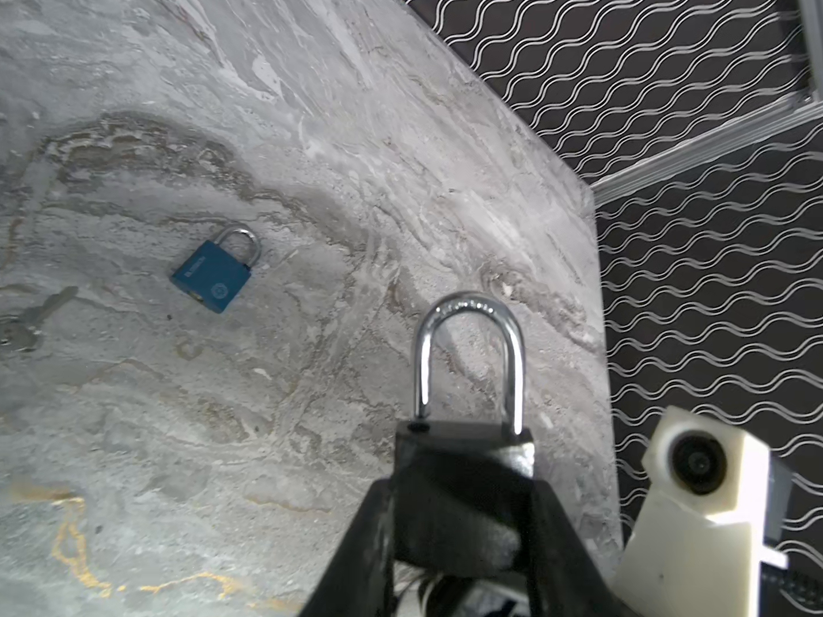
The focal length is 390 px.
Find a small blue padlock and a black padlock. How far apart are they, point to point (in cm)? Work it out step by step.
Small blue padlock: at (210, 277), depth: about 26.9 cm
Black padlock: at (463, 466), depth: about 8.6 cm
Gap in the image plane: about 18.1 cm
Depth gap = 26.9 - 8.6 = 18.3 cm
Straight-line distance = sqrt(gap in the image plane^2 + depth gap^2) = sqrt(18.1^2 + 18.3^2) = 25.7 cm
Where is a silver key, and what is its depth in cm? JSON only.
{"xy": [14, 329], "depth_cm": 20.8}
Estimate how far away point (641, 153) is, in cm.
78.4
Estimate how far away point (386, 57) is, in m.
0.465
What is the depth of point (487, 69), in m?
0.639
